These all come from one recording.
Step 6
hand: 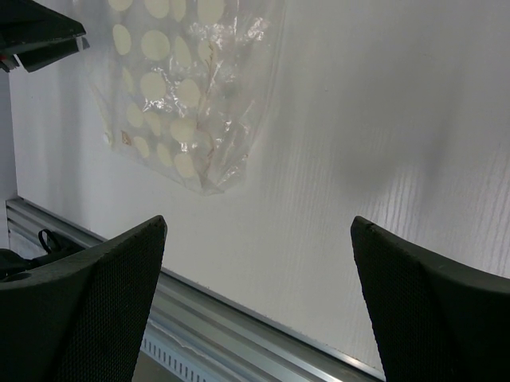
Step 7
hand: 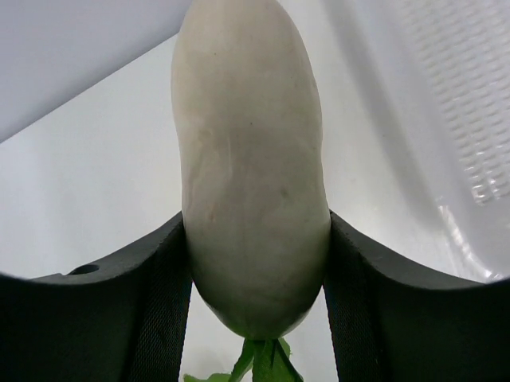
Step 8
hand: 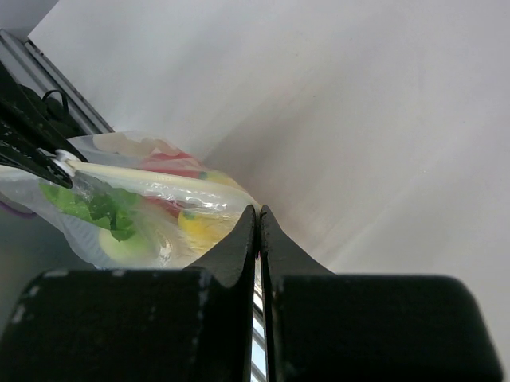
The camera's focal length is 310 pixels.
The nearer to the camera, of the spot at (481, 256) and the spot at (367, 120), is the spot at (481, 256).
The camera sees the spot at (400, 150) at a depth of 38.3cm.
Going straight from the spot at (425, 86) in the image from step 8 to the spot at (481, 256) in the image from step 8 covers 21.3cm.
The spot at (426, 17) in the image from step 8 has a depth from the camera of 40.4cm.
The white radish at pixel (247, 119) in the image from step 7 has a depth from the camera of 9.9cm.
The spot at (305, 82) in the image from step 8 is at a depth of 43.3cm.
